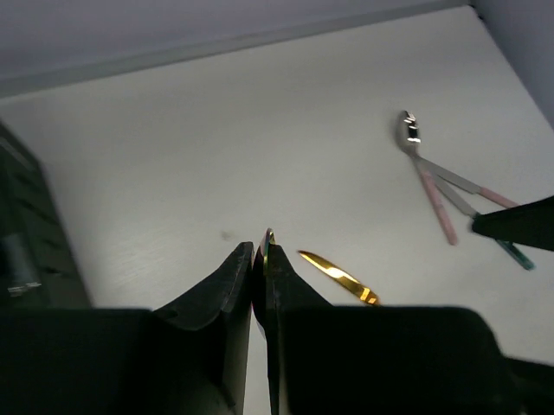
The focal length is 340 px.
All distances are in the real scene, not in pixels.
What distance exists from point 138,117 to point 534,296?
61.2 centimetres

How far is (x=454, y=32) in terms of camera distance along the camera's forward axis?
624mm

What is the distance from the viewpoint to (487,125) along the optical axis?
57.3cm

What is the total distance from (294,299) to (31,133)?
0.435 m

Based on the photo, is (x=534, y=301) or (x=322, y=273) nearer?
(x=322, y=273)

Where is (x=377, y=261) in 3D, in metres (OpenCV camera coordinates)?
(0.138, 0.065, 0.449)

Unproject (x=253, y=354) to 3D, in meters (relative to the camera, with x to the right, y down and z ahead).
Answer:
(-0.023, 0.159, 0.378)

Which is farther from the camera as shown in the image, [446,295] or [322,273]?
[446,295]

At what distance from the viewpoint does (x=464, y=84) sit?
58.9 cm

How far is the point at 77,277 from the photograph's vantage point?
350 mm

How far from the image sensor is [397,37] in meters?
0.583

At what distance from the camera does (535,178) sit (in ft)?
1.849

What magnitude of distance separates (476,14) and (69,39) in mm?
719

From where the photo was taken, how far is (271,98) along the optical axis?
0.484 m

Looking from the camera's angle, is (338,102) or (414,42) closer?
(338,102)

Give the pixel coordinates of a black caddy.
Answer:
(26, 233)

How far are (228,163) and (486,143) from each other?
0.434 meters

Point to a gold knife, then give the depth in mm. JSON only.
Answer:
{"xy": [339, 277], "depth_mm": 430}

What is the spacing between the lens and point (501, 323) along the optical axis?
468 mm
